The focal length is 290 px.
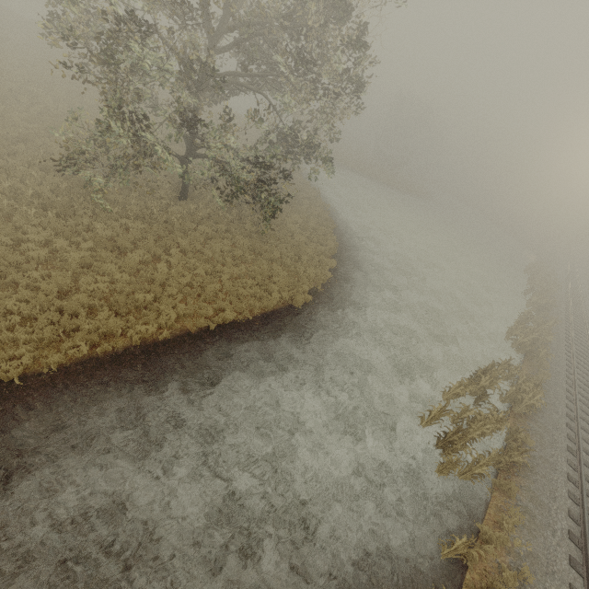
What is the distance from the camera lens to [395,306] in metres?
19.0

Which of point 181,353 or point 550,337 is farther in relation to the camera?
point 550,337

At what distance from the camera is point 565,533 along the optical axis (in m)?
10.1

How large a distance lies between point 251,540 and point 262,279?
9897 millimetres

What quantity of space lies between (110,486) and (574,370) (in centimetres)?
2692

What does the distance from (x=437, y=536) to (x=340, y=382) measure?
18.3 ft

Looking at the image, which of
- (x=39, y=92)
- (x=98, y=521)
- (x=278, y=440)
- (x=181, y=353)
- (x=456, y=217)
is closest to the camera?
(x=98, y=521)

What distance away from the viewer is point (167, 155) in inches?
415

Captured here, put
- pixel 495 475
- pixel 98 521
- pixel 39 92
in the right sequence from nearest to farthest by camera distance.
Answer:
pixel 98 521
pixel 495 475
pixel 39 92

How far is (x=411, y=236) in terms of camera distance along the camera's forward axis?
3266 centimetres

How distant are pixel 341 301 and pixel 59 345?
12.7 metres

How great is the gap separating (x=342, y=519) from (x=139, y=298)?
9.67 meters

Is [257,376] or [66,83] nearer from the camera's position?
[257,376]

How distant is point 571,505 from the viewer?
11.1 meters

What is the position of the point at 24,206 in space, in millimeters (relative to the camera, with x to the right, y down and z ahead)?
(-10497, -3416, 11445)

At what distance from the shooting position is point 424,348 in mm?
16875

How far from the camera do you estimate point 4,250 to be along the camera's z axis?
32.0 ft

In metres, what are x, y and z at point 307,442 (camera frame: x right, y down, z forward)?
(0.44, 4.93, 9.82)

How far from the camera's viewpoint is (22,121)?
1666cm

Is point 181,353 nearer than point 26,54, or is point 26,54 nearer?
point 181,353

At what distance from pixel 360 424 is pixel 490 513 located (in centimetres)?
517
